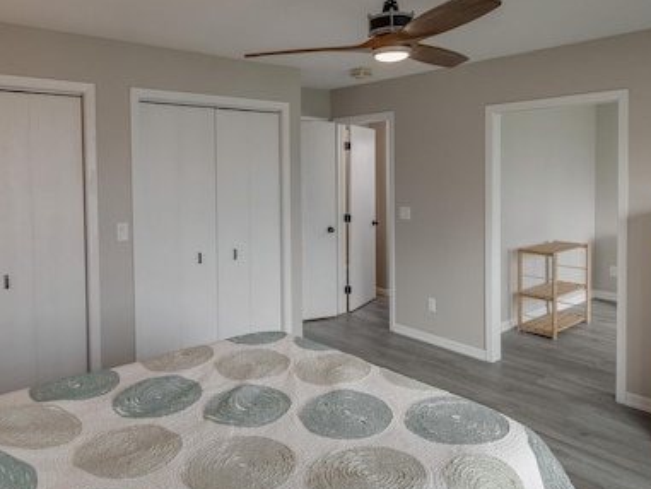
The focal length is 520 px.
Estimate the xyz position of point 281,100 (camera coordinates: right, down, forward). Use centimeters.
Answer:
(-38, -121, 423)

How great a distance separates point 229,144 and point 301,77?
3.56ft

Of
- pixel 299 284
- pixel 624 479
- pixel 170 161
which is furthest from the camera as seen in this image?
pixel 299 284

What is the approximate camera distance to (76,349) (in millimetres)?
3296

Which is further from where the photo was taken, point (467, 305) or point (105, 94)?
point (467, 305)

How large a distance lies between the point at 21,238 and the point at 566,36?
12.3ft

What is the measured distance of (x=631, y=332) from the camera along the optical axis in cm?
364

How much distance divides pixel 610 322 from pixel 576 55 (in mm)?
3085

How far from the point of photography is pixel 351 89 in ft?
17.6

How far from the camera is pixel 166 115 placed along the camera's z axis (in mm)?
3673

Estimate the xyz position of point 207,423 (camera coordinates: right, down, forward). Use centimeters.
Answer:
(-41, 61, 176)

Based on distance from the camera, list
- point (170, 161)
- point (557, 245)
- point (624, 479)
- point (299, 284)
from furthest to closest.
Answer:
point (557, 245) > point (299, 284) > point (170, 161) > point (624, 479)

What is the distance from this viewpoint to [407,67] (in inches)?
171

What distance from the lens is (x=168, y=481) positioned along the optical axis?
56.1 inches

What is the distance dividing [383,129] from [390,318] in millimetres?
2752

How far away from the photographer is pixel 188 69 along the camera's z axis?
366cm

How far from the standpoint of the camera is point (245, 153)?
13.5 ft

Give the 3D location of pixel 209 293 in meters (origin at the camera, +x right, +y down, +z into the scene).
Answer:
(-0.93, 0.38, 4.03)

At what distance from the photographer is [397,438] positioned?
1.69m

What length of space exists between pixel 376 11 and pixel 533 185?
133 inches

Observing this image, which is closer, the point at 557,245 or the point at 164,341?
the point at 164,341

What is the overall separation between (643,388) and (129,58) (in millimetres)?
4076
